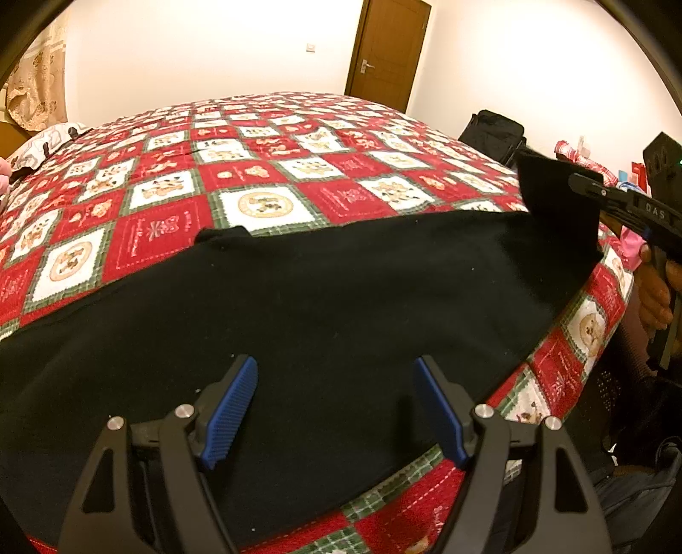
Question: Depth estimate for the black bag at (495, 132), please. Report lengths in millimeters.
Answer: 1668 millimeters or so.

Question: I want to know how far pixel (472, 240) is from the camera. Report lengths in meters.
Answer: 0.218 meters, roughly.

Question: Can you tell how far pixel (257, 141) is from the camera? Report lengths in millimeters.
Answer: Somewhere near 396 millimeters.

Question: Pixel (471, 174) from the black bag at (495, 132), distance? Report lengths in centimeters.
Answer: Best guess: 209.4 centimeters.

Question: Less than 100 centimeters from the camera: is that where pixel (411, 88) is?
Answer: Nope

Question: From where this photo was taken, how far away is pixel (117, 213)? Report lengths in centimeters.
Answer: Its depth is about 18.6 centimeters.

